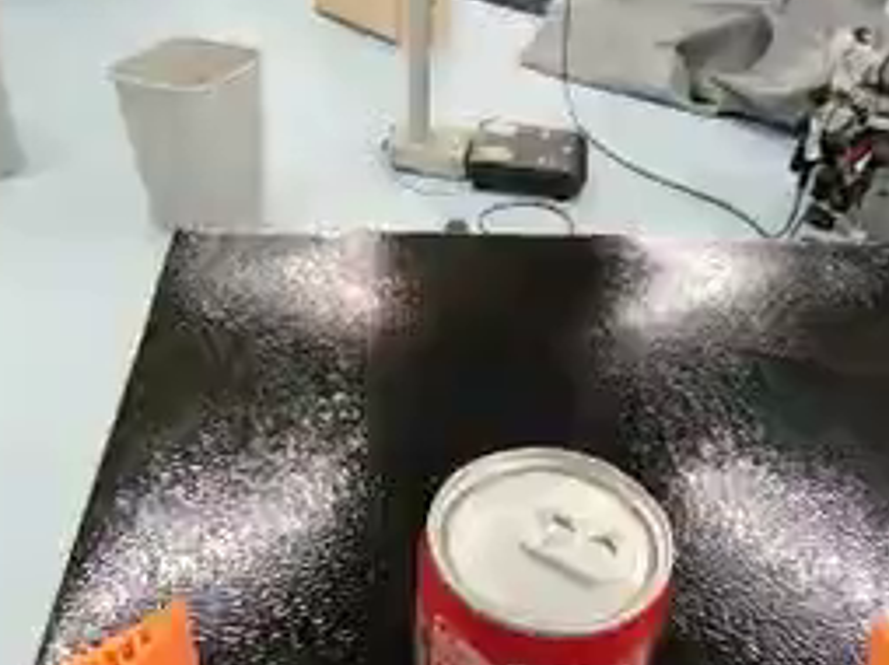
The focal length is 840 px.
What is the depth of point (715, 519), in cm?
35.2
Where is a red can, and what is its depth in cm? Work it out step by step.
Position in the image: (544, 579)
Opposite edges: (419, 648), (650, 654)
Span in pixels = sqrt((650 - 419)^2 + (654 - 648)^2) = 231 px
Physical span ≈ 5.1 cm
Depth = focal length * physical span / span in pixels = 840 * 5.1 / 231 = 18.5 cm
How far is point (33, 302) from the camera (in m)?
1.769
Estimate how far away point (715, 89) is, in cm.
307.8
